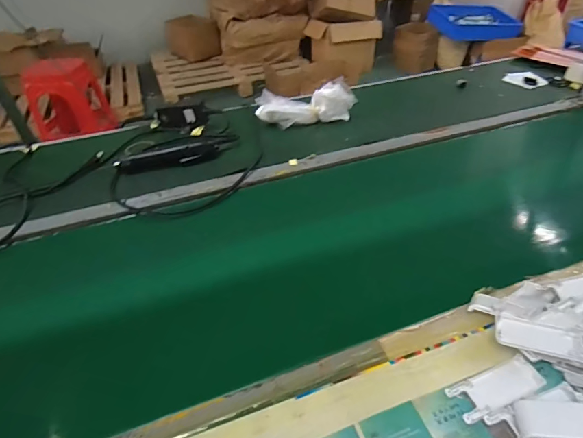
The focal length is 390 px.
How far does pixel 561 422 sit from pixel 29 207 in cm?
86.7

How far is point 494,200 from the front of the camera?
803 millimetres

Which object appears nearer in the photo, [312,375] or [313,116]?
[312,375]

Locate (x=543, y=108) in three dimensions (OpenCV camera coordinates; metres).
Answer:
(0.618, -0.270, 0.928)

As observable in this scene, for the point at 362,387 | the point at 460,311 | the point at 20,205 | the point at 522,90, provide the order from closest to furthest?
the point at 362,387, the point at 460,311, the point at 20,205, the point at 522,90

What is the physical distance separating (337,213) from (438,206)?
206mm

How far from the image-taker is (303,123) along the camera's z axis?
93.5cm

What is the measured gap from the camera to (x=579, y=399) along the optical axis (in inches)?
14.81

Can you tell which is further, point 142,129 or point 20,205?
point 142,129

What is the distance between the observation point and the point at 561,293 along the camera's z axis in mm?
473

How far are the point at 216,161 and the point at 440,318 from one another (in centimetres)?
57.0

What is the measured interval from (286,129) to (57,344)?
62.4cm

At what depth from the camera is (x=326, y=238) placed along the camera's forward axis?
2.293 ft

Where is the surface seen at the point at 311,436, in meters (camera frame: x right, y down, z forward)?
(0.021, 0.223, 0.391)

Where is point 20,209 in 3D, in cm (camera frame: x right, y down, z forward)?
(-48.8, -1.7, 72.6)

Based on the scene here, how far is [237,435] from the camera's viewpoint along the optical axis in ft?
1.28

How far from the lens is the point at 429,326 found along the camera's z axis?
480 mm

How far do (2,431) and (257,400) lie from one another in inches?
21.22

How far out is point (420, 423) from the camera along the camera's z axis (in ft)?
1.27

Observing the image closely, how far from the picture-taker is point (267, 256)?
661mm

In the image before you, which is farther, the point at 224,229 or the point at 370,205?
the point at 370,205

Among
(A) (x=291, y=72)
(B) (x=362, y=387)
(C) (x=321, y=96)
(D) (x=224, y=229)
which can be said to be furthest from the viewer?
(A) (x=291, y=72)

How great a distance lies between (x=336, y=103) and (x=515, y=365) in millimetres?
666
